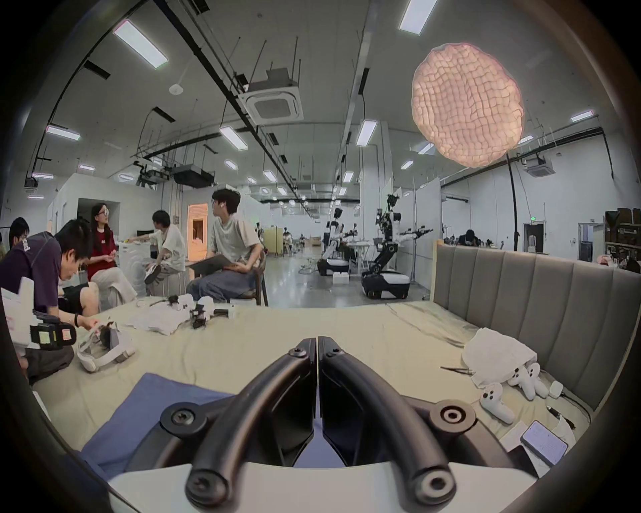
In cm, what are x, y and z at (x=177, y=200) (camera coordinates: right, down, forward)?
(-579.6, -229.4, 605.9)

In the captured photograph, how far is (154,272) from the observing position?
1.586 meters

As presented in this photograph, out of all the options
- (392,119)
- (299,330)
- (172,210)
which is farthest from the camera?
(172,210)

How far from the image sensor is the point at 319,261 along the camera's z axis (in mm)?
4248

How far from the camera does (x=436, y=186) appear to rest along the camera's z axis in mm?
2326

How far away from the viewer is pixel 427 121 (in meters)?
0.976

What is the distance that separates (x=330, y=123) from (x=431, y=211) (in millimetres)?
4976

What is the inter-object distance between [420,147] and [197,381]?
8157 millimetres

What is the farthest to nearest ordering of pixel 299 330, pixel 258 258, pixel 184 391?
pixel 258 258
pixel 299 330
pixel 184 391

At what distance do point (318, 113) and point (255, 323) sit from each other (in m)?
6.289

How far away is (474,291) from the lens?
2.167 feet

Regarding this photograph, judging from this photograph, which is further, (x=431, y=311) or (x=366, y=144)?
(x=366, y=144)

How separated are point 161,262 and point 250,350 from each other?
203.5 centimetres

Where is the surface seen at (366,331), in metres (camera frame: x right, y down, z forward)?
(0.190, 0.309, 0.738)

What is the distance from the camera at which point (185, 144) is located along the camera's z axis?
3.951 m

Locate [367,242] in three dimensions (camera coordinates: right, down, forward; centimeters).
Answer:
(97.6, -29.5, 386.2)

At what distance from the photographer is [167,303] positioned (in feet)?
2.520

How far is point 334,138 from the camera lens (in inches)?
234.72

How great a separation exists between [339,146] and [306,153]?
4.373 ft

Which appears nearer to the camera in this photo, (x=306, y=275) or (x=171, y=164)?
(x=306, y=275)

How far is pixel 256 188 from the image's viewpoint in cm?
754.9

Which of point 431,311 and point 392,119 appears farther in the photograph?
point 392,119

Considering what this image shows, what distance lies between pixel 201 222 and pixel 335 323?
7.596 m
